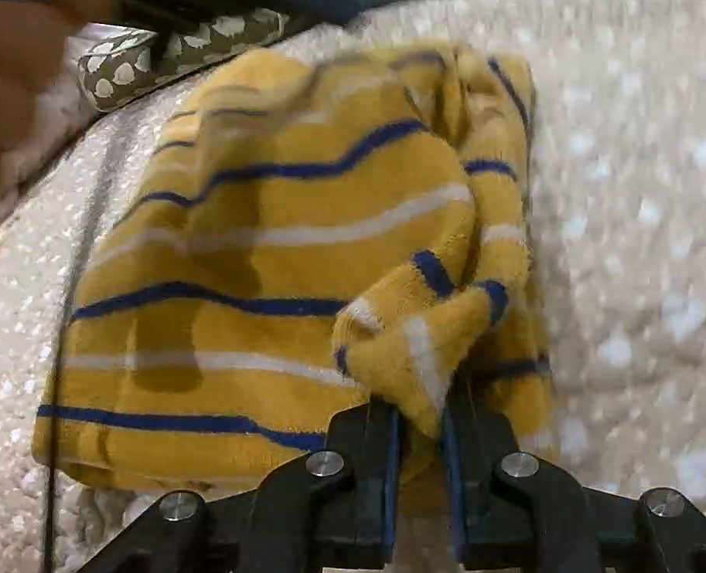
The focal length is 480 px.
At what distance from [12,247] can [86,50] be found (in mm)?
379

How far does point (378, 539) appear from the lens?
2.69 inches

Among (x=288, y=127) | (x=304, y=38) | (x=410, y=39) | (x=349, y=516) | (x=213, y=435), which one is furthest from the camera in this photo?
(x=304, y=38)

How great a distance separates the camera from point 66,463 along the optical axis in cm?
14.5

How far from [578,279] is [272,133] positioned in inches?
5.17

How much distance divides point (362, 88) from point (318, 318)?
0.298ft

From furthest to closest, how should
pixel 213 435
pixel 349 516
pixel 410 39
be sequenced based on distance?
pixel 410 39
pixel 213 435
pixel 349 516

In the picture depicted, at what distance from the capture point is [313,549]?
0.219 feet

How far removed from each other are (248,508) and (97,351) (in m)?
0.11

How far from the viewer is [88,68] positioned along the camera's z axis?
604 mm

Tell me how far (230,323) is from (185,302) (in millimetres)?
20

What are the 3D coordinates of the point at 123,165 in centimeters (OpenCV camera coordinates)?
(-25.0, -12.3, 45.8)

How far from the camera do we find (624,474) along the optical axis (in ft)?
0.37

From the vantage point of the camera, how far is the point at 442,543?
124 mm

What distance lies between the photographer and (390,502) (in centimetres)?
7.5

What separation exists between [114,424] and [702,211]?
24.0 centimetres

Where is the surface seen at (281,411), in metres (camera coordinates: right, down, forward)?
(-0.022, 0.038, 0.138)

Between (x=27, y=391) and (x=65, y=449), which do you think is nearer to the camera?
(x=65, y=449)

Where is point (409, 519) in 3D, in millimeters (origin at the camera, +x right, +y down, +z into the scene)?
(15, 71, 132)

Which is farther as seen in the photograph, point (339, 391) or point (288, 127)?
point (288, 127)

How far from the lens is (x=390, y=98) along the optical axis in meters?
0.17

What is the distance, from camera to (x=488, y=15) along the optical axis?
34.0 cm
